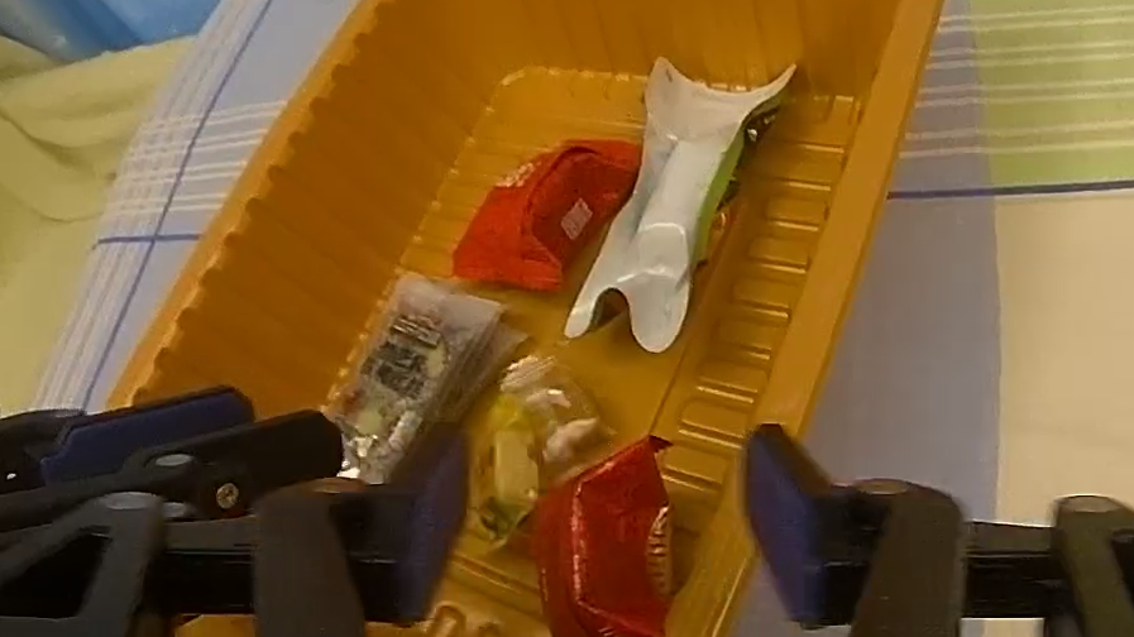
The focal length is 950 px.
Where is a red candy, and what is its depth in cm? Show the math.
Location: (534, 219)
Endpoints: (491, 282), (599, 140)
Span in the image = √((599 − 491)² + (282 − 140)²) = 178 px
True span ≈ 5.9 cm
Depth = focal length × true span ÷ span in the image = 950 × 5.9 ÷ 178 = 31.5 cm
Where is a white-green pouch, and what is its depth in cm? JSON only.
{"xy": [654, 242], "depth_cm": 28.0}
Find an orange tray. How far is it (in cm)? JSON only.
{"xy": [506, 30], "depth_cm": 37.4}
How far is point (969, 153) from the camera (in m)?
0.291
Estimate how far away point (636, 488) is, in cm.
23.2
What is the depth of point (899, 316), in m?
0.268
